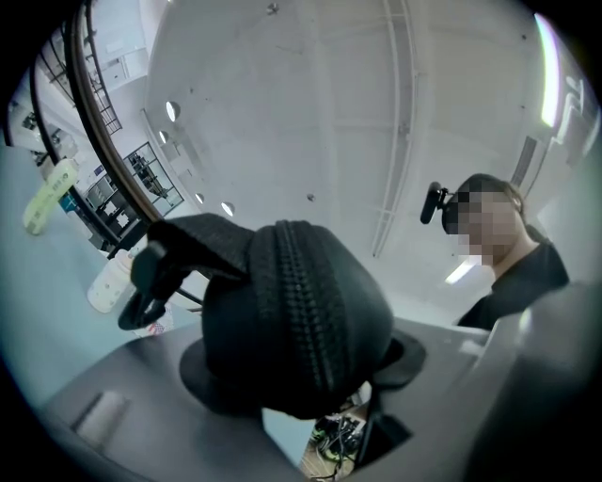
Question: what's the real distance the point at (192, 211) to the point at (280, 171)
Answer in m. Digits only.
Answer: 5.76

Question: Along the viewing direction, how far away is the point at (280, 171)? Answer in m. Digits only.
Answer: 3.53

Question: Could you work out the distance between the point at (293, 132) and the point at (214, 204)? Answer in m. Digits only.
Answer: 5.17

